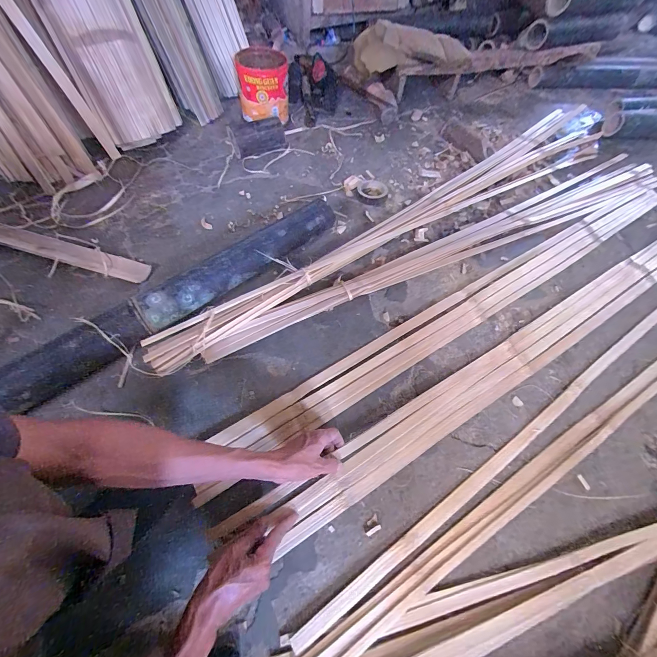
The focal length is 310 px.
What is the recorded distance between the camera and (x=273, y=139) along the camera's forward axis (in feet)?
2.930

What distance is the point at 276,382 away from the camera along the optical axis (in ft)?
1.952

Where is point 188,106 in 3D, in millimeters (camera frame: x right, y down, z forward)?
(-464, -735, 1026)

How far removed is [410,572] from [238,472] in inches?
11.81

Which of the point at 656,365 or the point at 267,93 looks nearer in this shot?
the point at 656,365

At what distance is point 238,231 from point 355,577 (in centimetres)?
74.4

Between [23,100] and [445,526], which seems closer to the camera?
[445,526]

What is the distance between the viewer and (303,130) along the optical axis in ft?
3.259

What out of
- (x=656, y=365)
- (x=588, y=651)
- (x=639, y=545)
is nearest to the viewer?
(x=588, y=651)

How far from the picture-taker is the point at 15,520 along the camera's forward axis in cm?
43.7

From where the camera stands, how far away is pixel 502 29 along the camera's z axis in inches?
49.45

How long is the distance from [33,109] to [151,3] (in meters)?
0.657

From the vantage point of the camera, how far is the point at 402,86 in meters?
1.069

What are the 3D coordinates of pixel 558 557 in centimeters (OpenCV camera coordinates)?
(35.8, 35.6, 48.1)

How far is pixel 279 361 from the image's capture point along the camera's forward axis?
0.615m

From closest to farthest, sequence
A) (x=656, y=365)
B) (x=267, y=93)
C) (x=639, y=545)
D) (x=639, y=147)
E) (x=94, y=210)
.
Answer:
(x=639, y=545) → (x=656, y=365) → (x=94, y=210) → (x=267, y=93) → (x=639, y=147)

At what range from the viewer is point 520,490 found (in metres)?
0.529

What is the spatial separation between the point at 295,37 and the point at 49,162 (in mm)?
1052

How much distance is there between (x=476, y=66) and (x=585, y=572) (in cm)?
153.9

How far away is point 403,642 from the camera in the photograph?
0.423 meters

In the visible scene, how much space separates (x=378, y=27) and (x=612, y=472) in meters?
1.391

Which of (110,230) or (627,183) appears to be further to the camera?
(627,183)

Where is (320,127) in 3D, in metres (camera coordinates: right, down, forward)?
(-0.026, -0.648, 0.999)
